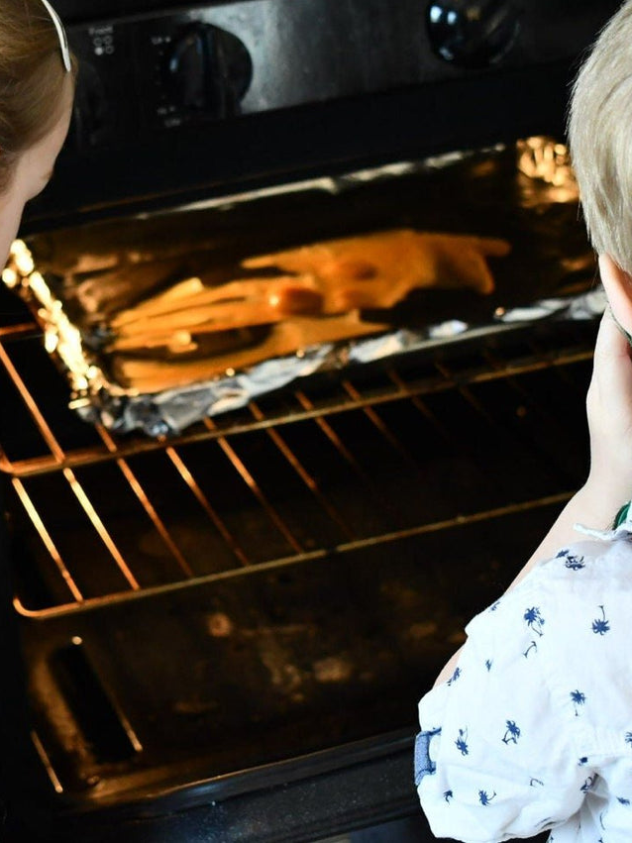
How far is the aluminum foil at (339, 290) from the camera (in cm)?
210.1
